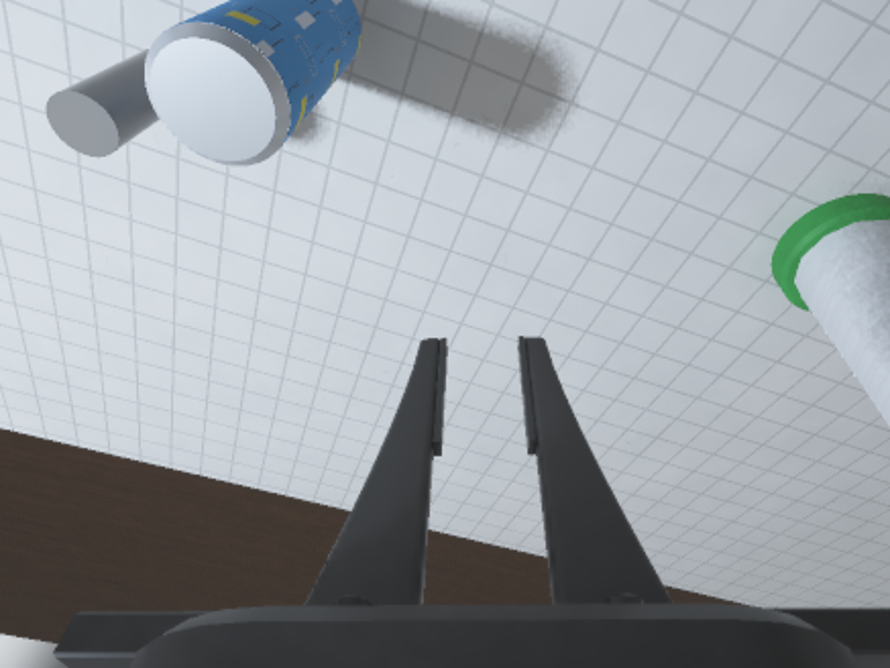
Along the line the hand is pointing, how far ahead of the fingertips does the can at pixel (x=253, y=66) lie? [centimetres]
Approximately 9.8 centimetres.
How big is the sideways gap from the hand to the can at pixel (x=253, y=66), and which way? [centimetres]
Around 8.0 centimetres to the left.
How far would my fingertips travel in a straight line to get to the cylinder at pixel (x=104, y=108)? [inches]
The cylinder at pixel (x=104, y=108) is 9.0 inches away.
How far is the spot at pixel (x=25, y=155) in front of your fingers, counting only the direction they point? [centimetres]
The spot at pixel (x=25, y=155): 24.5 centimetres.
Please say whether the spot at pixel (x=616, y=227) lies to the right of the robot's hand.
yes
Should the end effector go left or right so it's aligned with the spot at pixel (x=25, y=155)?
Left, I think.
